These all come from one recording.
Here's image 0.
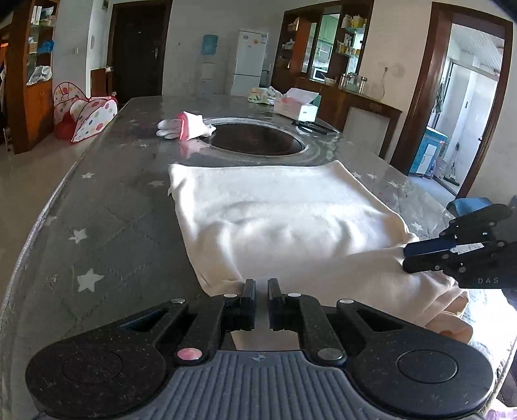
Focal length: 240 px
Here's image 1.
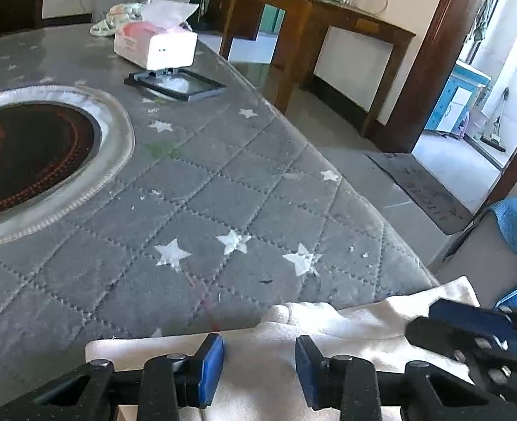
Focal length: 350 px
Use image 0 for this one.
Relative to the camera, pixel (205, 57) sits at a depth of 338.1 cm.
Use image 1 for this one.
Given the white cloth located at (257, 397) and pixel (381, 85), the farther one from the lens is pixel (381, 85).
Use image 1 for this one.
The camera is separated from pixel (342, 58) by 226.5 cm.
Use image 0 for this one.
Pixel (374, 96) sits 207.6 cm from the camera.
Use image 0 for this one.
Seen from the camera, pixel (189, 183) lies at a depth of 28.1 cm.
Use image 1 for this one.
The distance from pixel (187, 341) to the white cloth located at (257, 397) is 4.5 cm.
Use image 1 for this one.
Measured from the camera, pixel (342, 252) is 26.7 cm away.
